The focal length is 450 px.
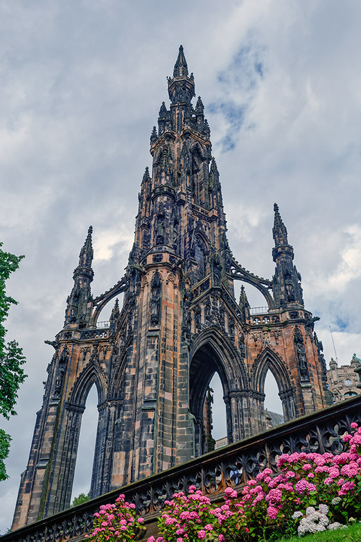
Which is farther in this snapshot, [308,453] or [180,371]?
[180,371]

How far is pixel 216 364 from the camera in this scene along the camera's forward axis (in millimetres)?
25875

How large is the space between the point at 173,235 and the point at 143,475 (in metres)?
12.1

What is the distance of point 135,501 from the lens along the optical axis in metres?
10.2

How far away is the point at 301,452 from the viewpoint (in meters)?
7.19

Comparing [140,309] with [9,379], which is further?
[140,309]

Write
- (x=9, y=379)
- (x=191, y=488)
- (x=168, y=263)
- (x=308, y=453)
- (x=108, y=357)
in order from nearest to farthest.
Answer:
1. (x=308, y=453)
2. (x=191, y=488)
3. (x=9, y=379)
4. (x=168, y=263)
5. (x=108, y=357)

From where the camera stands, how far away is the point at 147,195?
35.9 metres

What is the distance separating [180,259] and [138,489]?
1353cm

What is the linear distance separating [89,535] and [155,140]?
110 feet

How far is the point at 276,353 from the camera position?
25516 millimetres

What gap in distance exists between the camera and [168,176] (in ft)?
86.0

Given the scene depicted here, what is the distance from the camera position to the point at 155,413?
17703 mm

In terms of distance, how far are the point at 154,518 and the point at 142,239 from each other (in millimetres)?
25167

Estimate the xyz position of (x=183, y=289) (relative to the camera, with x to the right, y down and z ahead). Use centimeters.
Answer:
(14, 92, 2252)

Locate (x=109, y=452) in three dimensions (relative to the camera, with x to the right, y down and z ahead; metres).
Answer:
(-3.83, 9.75, 24.25)

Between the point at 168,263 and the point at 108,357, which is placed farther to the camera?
the point at 108,357

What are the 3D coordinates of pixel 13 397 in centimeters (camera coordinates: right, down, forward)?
(-567, 431, 1537)

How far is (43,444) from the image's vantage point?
78.9 feet

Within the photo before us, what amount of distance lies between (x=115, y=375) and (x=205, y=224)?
13.5 meters

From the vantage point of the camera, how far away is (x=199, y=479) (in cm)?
904

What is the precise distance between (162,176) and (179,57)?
27.9m

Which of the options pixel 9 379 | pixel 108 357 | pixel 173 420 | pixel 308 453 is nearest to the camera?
pixel 308 453
